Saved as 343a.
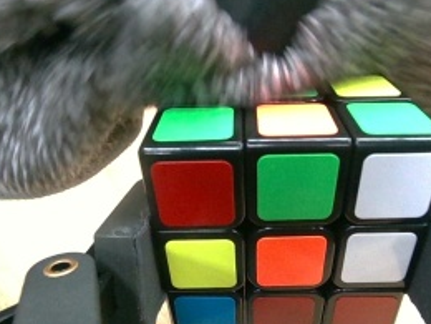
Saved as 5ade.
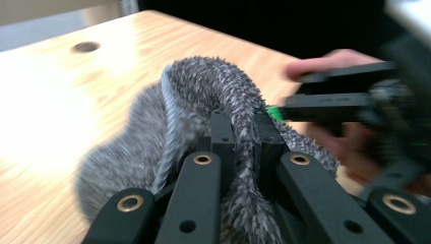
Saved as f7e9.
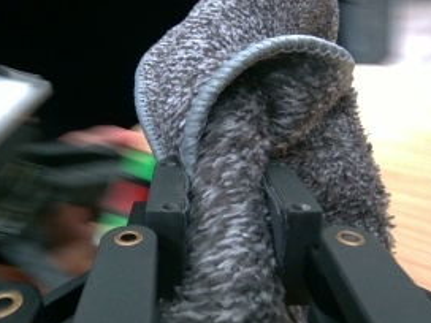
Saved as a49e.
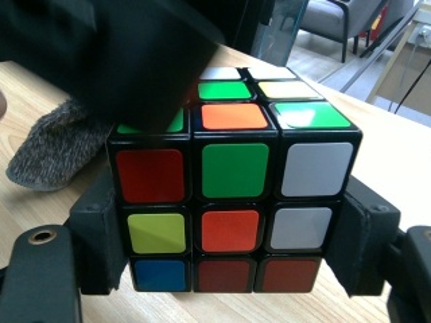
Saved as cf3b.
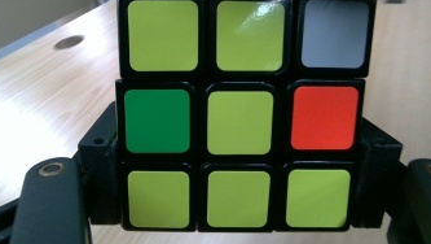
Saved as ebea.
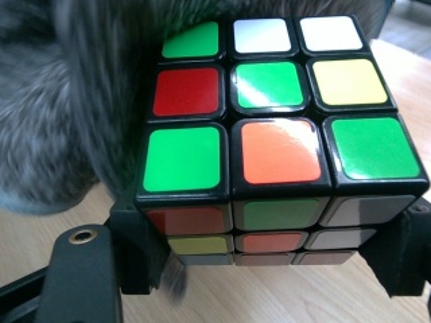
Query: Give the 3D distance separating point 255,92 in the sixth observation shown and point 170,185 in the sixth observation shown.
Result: 3 cm.
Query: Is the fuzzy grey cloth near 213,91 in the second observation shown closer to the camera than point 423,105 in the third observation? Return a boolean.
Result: True
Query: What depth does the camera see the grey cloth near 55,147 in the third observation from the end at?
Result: 21 cm.
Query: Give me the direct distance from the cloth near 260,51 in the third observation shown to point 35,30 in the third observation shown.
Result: 90 cm.
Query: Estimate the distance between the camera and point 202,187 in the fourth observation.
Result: 7 cm.
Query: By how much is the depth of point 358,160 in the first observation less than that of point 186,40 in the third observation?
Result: 4 cm.
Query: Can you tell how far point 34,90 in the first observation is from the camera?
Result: 10 cm.
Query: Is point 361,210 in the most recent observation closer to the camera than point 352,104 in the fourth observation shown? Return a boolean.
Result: True
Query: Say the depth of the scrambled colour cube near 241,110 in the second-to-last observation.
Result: 7 cm.
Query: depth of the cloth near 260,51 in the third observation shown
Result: 9 cm.
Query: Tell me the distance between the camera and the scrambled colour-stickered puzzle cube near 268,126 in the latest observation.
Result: 7 cm.
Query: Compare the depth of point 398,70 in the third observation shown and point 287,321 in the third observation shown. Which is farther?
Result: Point 398,70 in the third observation shown.
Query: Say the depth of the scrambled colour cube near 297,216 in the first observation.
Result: 7 cm.
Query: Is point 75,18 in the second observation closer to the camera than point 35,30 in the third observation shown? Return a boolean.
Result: False
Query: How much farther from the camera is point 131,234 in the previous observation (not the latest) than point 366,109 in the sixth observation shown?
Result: 12 cm.
